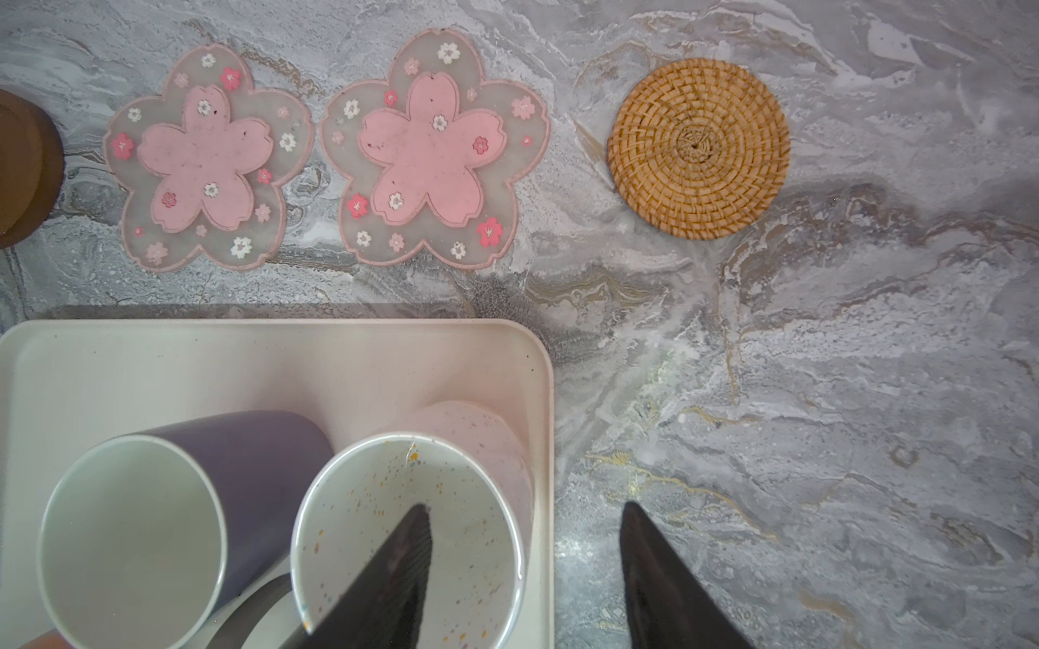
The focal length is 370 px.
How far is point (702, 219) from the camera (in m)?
0.223
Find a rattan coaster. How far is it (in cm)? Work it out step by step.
Position in the image: (698, 158)
Edge pixels: (651, 223), (749, 72)
Span in the image = √((749 - 651)² + (223 - 72)²) = 180 px
Physical span ≈ 10.9 cm
Distance = focal length × physical span / span in the image = 370 × 10.9 / 180 = 22.4 cm
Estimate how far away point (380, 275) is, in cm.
24.2
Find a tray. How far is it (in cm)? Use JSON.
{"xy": [95, 379], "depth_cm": 25.1}
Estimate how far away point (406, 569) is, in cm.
8.1
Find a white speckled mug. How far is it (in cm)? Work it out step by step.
Position in the image: (441, 444)
Edge pixels: (302, 505), (529, 538)
Span in the image = √((529 - 302)² + (538 - 505)²) = 229 px
Physical span ≈ 8.8 cm
Distance = focal length × physical span / span in the image = 370 × 8.8 / 229 = 14.2 cm
